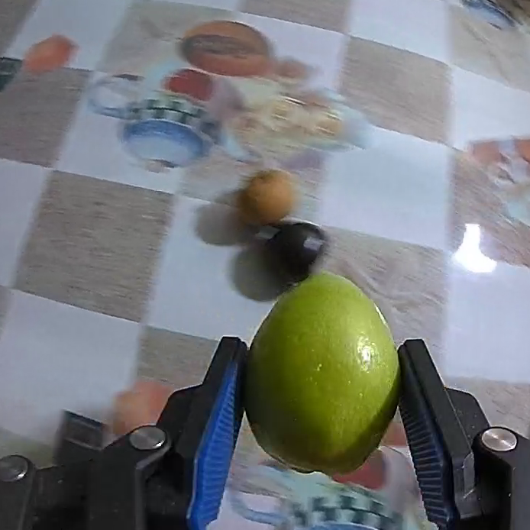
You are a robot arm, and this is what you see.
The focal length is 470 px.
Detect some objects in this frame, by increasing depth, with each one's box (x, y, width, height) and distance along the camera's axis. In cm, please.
- green fruit: [244, 273, 155, 200], 9.7 cm
- small brown fruit: [238, 170, 59, 55], 19.6 cm

